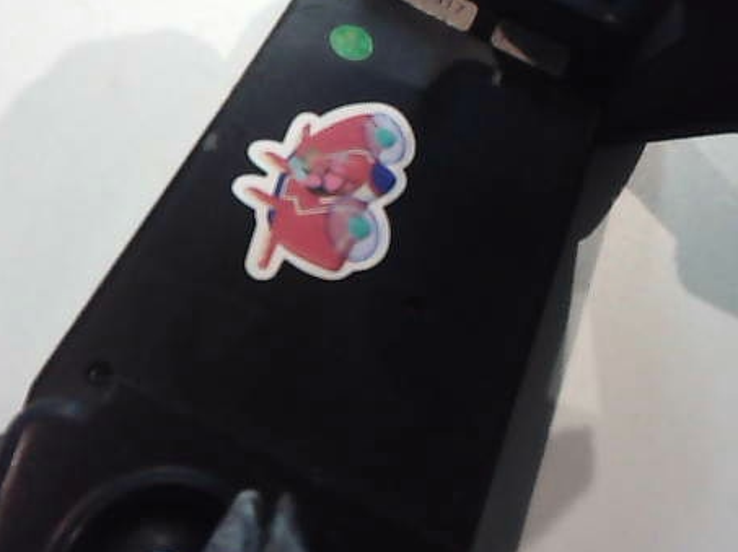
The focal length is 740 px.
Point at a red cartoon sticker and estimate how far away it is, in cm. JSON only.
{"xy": [331, 178], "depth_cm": 15.0}
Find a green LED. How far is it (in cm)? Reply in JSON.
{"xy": [349, 39], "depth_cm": 16.9}
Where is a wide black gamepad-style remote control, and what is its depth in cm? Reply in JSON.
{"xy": [310, 329], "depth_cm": 13.3}
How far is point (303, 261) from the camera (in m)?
0.14
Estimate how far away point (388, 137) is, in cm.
15.9
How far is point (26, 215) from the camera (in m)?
0.16
